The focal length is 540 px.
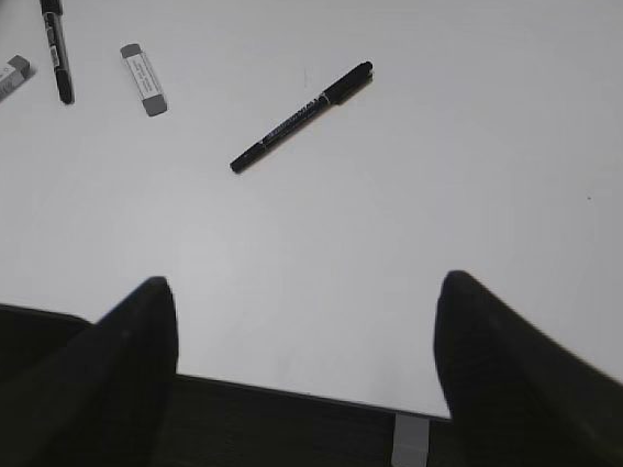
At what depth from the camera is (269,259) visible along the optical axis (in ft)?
1.15

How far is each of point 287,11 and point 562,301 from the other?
307mm

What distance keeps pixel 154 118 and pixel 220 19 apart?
10.9cm

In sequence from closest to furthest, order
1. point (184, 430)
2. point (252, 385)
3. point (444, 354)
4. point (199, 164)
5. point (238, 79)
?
point (444, 354) → point (252, 385) → point (199, 164) → point (238, 79) → point (184, 430)

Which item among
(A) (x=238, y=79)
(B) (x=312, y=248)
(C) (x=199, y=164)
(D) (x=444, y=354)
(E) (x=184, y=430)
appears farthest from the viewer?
(E) (x=184, y=430)

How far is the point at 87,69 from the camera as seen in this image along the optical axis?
0.42 m

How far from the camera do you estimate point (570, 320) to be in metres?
0.33

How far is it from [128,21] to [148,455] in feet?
1.36

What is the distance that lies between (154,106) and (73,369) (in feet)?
1.13

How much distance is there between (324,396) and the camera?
1.040 feet

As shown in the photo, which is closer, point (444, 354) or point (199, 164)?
point (444, 354)

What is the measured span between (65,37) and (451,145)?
1.042 ft

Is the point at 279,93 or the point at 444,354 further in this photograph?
the point at 279,93

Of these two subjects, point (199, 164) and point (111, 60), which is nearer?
point (199, 164)

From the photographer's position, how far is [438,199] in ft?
1.21

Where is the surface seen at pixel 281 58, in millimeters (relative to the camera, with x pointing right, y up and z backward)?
(-24, 139, -423)

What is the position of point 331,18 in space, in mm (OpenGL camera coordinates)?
(16, 179, -441)

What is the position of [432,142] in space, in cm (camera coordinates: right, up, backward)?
(8.8, 6.6, -38.9)

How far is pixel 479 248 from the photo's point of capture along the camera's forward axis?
354 mm

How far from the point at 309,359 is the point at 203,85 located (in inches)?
8.81

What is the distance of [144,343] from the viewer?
3.95 inches

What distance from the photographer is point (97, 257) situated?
35.3 centimetres

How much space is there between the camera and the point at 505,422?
0.09m
